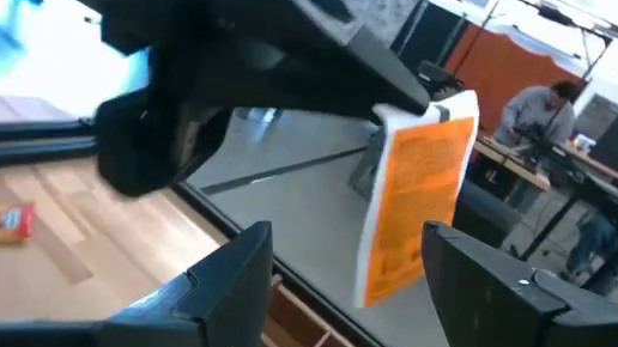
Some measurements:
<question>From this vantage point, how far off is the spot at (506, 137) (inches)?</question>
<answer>~123.0 inches.</answer>
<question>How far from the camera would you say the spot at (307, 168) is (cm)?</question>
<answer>~319.8 centimeters.</answer>
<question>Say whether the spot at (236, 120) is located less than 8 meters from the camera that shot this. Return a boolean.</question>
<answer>True</answer>
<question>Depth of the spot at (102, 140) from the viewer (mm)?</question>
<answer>~157 millimeters.</answer>
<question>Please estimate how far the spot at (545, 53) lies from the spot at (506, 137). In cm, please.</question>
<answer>~92.4 centimeters.</answer>
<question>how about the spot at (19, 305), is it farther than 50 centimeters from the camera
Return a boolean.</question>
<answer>False</answer>
